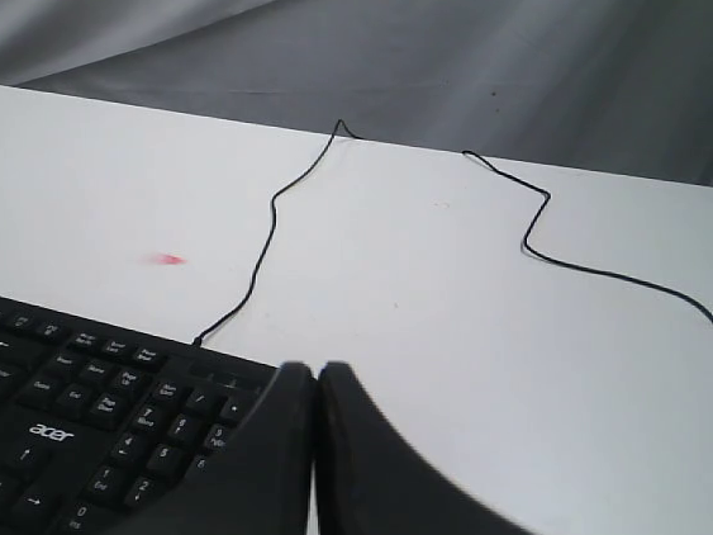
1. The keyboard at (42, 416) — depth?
The keyboard at (42, 416) sits 11.8 inches from the camera.
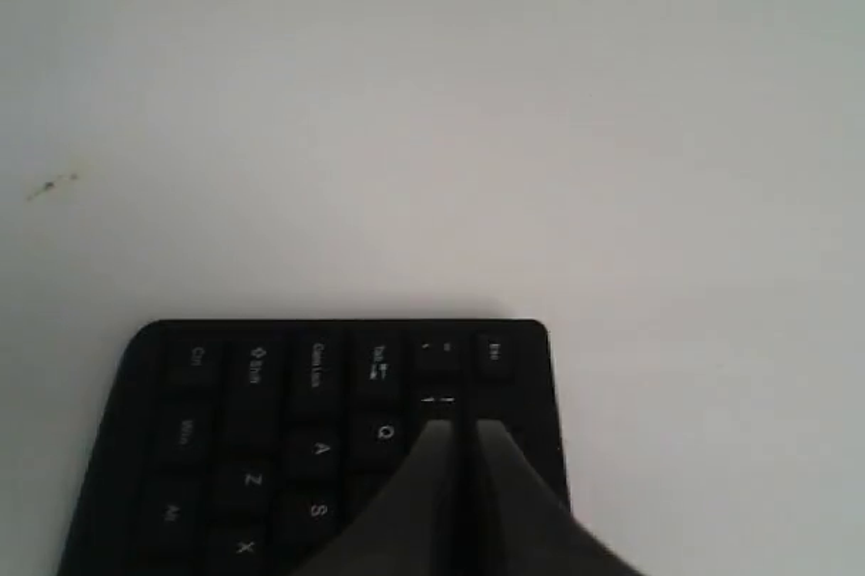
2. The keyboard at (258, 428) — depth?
The keyboard at (258, 428) sits 8.3 inches from the camera.
